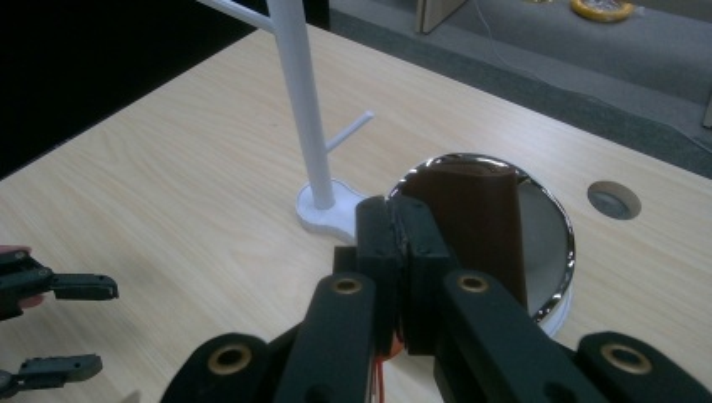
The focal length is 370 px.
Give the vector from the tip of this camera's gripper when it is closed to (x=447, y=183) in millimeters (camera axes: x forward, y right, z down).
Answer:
(101, 45, -17)

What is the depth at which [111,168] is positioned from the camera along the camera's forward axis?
418 mm

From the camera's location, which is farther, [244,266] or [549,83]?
[549,83]

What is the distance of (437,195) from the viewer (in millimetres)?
222

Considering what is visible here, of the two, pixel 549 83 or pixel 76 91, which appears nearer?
pixel 76 91

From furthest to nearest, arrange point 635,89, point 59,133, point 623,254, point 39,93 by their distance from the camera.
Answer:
point 635,89 > point 59,133 > point 39,93 > point 623,254

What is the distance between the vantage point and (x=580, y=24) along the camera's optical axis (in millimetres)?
1837

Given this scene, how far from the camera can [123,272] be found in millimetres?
338

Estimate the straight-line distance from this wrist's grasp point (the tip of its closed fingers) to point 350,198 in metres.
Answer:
0.247

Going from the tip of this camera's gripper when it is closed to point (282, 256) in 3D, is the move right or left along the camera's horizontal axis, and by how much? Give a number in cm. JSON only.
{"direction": "left", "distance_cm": 7.6}

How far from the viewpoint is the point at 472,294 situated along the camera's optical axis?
0.067 meters

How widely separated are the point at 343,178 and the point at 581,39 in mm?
1915

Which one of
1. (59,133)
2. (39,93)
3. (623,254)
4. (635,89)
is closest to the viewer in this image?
(623,254)

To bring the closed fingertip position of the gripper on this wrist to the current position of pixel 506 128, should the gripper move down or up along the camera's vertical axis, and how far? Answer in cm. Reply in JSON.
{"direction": "up", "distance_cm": 9.3}

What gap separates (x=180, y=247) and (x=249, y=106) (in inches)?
8.29

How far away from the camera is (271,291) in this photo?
32.0 centimetres

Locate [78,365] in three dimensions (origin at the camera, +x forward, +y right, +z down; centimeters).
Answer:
(23.6, -18.0, 10.7)

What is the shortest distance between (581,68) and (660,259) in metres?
1.632

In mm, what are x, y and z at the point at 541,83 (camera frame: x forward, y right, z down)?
(1573, 807, -512)

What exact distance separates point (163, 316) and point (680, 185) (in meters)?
0.516

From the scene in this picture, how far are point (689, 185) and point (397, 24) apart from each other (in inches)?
70.05

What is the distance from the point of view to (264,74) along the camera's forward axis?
1.694 ft

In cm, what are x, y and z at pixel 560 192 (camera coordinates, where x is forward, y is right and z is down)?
(37.3, 21.0, -0.9)

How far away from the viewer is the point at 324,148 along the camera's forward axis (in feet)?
0.987

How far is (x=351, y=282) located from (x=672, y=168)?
1.525ft

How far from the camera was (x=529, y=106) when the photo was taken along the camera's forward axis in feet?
4.867

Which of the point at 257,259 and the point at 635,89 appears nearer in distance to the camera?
the point at 257,259
